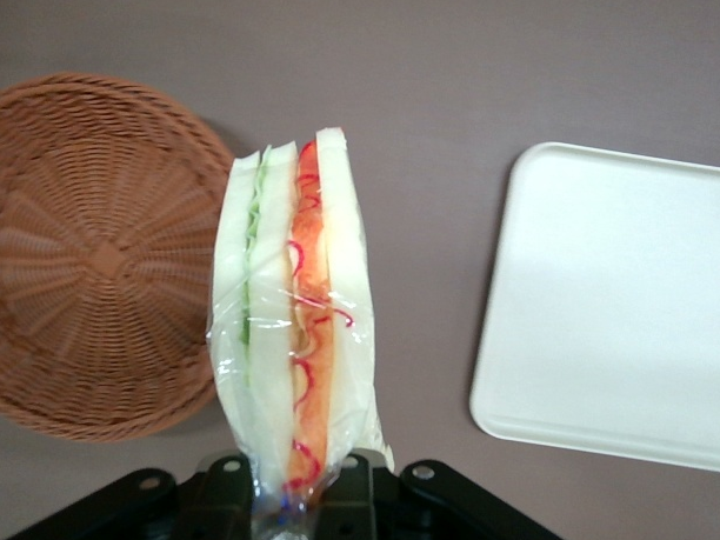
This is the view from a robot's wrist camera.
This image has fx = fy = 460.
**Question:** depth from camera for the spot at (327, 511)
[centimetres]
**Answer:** 9.0 centimetres

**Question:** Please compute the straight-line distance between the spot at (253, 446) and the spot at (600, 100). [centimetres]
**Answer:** 40.9 centimetres

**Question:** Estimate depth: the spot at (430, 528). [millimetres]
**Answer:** 100 millimetres

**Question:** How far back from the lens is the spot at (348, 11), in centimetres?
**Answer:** 39.1 centimetres

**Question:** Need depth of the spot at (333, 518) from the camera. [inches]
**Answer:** 3.4 inches

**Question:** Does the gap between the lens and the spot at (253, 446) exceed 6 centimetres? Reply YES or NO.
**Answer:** YES

